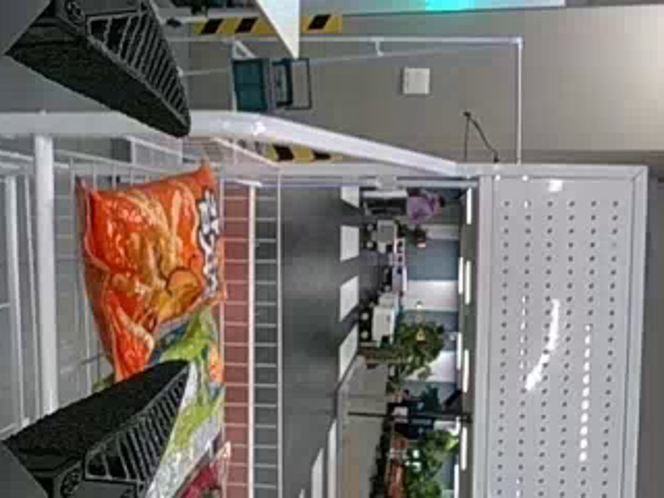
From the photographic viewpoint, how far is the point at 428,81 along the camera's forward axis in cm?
213.2

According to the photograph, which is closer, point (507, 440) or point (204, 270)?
point (204, 270)

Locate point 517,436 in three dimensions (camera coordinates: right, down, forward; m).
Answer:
(0.227, 0.229, 0.530)

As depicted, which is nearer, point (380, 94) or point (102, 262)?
point (102, 262)

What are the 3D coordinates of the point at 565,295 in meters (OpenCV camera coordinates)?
(0.278, 0.056, 0.513)

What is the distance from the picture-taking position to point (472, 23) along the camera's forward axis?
6.891 feet

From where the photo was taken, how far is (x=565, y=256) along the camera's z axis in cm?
51.0

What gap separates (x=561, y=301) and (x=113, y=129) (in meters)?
0.488

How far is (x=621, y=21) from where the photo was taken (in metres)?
1.953

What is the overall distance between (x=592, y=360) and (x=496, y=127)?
178.6cm

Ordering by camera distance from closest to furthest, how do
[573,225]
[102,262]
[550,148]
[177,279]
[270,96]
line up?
[102,262] < [177,279] < [573,225] < [270,96] < [550,148]

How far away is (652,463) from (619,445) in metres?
2.910

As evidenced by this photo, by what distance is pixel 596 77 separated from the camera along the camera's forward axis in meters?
1.981

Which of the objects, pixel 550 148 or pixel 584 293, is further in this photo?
pixel 550 148

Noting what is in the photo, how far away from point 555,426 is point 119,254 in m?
0.509

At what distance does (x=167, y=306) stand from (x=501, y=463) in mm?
431

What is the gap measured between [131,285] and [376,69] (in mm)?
2091

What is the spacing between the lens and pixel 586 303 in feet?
1.672

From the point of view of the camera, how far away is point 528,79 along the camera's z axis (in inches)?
80.68

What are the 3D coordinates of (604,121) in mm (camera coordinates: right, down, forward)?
(1265, -594, 1976)

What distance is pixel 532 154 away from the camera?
2100mm

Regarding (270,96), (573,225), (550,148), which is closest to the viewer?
(573,225)

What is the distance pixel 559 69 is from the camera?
2017 mm
